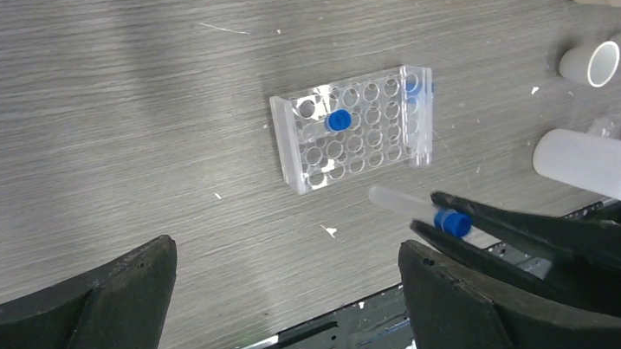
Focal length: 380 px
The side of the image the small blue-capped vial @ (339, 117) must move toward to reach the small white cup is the right.
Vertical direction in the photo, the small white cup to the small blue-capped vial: down.
